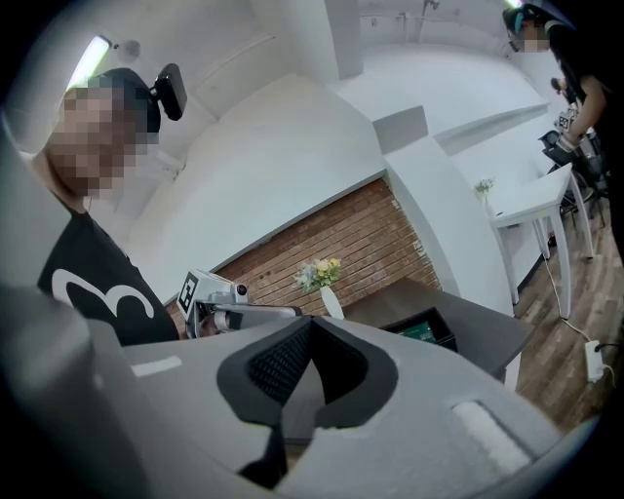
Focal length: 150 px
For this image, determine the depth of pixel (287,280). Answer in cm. 102.8 cm
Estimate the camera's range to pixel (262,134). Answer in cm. 102.2 cm
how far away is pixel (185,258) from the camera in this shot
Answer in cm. 115.2 cm
